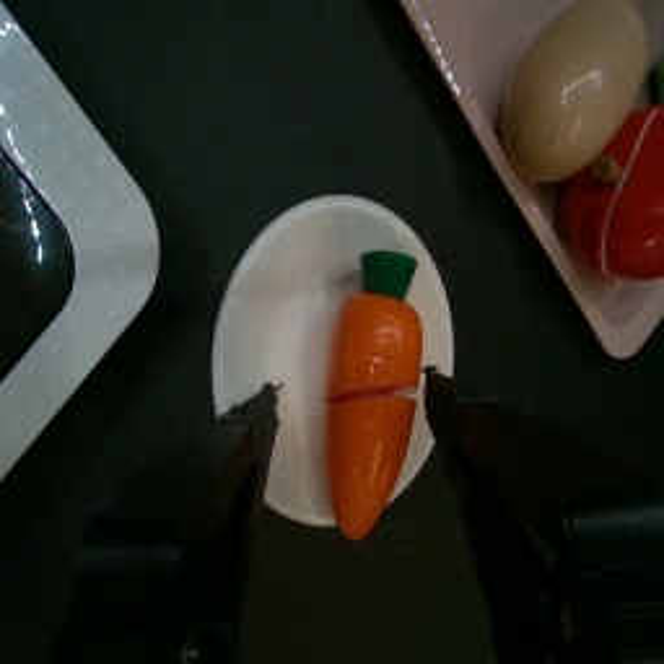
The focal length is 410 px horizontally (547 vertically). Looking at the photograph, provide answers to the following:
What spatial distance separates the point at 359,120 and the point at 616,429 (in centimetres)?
18.2

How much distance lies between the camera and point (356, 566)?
0.184m

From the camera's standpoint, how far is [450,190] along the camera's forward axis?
183 millimetres

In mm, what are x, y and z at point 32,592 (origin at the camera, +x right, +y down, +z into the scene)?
(-113, 72, 151)

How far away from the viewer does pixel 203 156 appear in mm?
155

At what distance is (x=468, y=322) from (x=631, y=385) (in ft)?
0.337

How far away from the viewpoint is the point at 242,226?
6.30 inches

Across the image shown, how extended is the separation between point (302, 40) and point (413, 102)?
51 millimetres

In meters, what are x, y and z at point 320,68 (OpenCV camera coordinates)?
(-0.005, -0.081, 0.165)

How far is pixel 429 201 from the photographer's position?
0.592 ft

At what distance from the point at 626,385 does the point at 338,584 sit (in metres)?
0.170

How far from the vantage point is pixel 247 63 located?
0.516 feet

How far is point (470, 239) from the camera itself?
187mm

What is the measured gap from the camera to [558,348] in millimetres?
203
